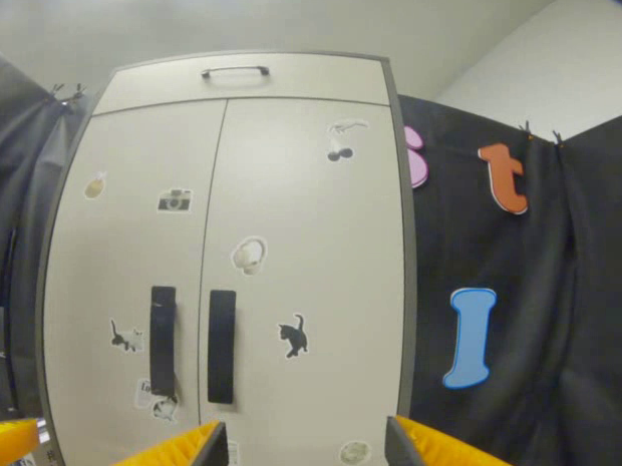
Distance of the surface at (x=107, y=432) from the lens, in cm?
29.8 centimeters
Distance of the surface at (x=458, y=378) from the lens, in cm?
71.9 centimeters
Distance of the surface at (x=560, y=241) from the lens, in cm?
84.9 centimeters
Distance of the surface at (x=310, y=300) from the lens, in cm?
38.0 centimeters
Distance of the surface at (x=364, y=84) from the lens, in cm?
50.7 centimeters
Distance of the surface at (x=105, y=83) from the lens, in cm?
45.2 centimeters
